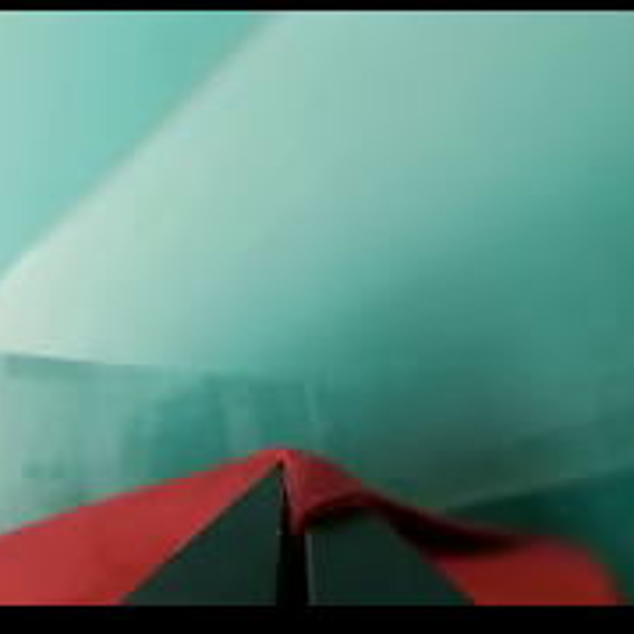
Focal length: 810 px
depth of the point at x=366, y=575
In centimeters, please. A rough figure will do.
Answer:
11
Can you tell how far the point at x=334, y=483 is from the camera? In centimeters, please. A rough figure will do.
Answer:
15
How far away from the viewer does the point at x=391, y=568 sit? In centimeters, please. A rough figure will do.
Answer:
12
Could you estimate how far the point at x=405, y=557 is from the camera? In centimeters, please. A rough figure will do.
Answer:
12
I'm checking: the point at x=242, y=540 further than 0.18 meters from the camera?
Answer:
no
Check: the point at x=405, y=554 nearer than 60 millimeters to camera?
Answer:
no
